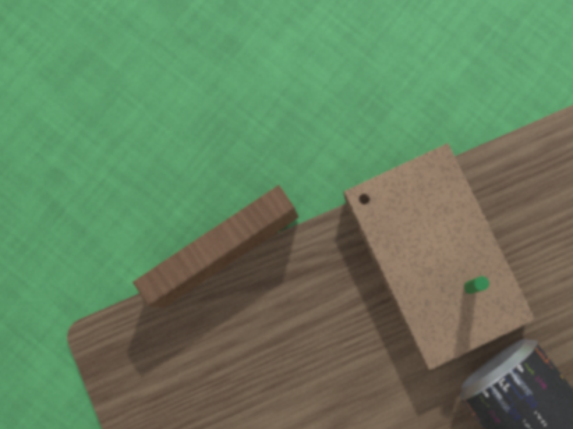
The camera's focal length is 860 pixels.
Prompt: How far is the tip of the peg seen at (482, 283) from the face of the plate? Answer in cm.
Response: 4 cm

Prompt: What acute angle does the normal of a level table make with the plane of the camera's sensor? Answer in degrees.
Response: 81°

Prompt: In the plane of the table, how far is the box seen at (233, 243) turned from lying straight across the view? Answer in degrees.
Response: 34°

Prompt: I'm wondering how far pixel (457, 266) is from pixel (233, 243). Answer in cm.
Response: 13 cm

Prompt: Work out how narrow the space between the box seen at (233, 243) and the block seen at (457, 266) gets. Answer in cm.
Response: 3 cm

